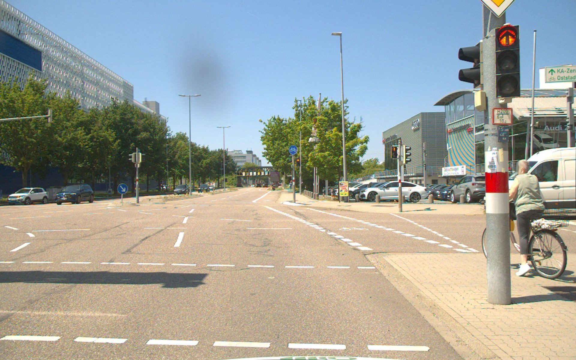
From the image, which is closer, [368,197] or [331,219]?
[331,219]

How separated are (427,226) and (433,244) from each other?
406 cm

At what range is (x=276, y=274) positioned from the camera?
7.73 m

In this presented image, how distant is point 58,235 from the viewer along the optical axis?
13071 mm

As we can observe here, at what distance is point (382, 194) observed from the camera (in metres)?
32.5

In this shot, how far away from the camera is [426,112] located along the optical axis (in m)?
75.7

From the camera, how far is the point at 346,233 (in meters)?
13.4

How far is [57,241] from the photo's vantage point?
11.9m

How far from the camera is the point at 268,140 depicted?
258 ft

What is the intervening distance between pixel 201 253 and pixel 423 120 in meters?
70.3

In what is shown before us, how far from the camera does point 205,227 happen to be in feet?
49.2

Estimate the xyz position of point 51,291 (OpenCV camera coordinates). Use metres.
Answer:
(-3.20, 1.45, 6.42)

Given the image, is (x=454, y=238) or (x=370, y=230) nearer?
(x=454, y=238)

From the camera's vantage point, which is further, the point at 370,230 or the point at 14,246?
the point at 370,230

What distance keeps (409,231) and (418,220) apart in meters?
3.50

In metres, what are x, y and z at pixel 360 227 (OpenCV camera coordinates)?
(2.09, 1.48, 15.02)

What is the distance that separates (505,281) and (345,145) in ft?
76.3

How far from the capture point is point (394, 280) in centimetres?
733

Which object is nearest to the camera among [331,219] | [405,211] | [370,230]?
[370,230]

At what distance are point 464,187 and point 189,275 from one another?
79.3 ft

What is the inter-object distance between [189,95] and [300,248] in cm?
4302

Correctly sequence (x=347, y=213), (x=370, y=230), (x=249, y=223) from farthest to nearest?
(x=347, y=213), (x=249, y=223), (x=370, y=230)

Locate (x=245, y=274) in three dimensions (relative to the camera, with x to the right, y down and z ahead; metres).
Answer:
(-0.74, 1.47, 7.67)
